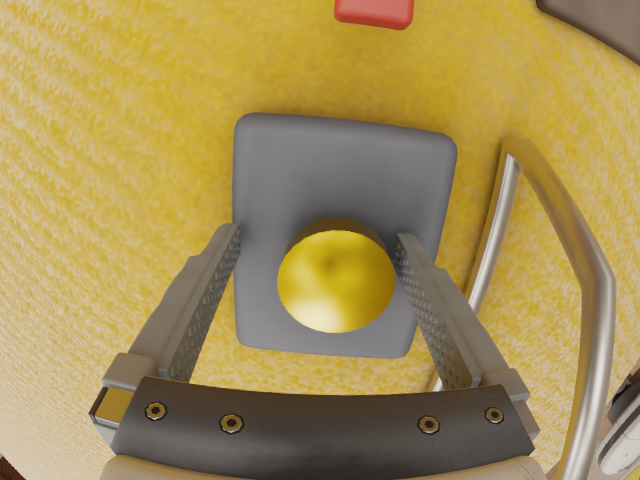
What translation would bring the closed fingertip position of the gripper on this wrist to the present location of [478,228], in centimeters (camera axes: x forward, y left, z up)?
(2.4, -10.3, 0.9)

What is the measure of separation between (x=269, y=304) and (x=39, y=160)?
210mm

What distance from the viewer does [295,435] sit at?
50mm

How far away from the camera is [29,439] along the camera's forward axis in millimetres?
380

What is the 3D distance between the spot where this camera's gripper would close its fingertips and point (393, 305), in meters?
0.061

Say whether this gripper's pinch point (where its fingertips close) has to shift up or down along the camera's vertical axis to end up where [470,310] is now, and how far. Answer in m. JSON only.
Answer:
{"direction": "down", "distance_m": 0.024}

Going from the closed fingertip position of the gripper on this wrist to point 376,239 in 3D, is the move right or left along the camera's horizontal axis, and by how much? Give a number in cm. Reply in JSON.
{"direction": "right", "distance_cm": 2.8}

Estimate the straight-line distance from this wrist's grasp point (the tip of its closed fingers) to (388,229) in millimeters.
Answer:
38

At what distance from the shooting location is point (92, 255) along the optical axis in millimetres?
207

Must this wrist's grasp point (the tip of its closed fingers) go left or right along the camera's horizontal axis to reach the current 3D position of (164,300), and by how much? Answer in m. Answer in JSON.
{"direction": "left", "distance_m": 0.051}

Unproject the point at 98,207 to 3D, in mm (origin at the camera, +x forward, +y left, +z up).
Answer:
(192, 157, 23)

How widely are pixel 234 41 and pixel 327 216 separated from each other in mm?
112

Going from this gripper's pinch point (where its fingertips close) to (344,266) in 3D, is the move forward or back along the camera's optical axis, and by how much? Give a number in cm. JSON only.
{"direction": "back", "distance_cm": 2.4}

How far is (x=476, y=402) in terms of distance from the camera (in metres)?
0.057

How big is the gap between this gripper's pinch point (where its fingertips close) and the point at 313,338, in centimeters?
6.7

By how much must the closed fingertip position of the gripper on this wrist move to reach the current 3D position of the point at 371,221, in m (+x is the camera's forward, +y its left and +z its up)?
(-0.001, -0.028, 0.011)

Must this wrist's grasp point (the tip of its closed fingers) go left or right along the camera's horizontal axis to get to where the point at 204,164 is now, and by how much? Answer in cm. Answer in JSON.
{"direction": "left", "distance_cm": 6.7}

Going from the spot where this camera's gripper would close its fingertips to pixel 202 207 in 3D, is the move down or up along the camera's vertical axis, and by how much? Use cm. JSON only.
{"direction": "up", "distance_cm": 2.2}

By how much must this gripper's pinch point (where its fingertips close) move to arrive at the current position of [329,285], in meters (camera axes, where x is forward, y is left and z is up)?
(-0.021, -0.006, -0.019)

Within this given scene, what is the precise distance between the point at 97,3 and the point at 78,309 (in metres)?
0.246
